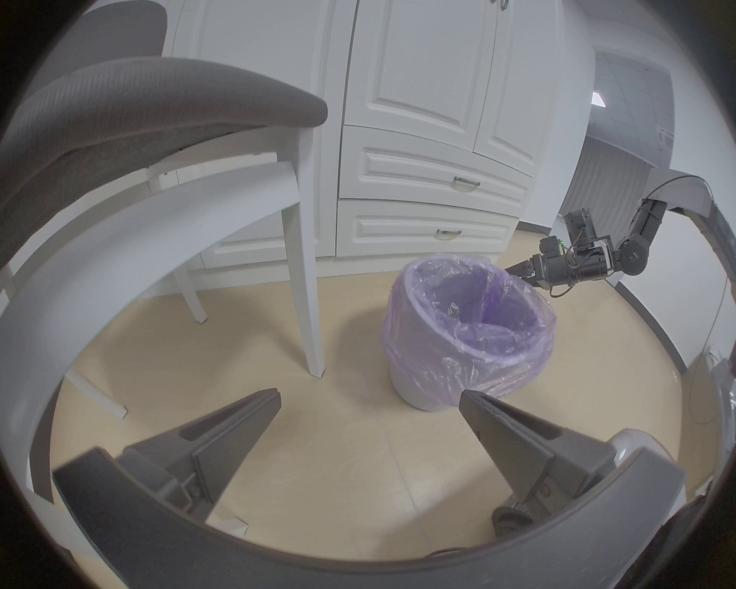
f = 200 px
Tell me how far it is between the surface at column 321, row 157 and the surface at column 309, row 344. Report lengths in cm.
42.0 centimeters
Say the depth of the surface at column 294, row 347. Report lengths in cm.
44.2 centimeters
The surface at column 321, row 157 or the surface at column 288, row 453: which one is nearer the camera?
the surface at column 288, row 453
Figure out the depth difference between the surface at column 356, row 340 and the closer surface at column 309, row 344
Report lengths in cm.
16.1 centimeters
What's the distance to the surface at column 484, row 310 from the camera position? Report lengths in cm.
34.4 centimeters
